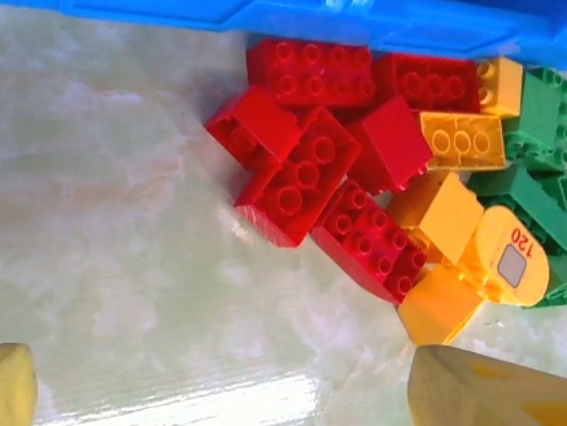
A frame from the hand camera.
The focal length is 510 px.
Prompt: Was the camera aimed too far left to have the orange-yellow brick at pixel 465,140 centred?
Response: yes

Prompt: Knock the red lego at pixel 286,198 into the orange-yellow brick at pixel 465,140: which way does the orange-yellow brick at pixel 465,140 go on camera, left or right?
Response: right

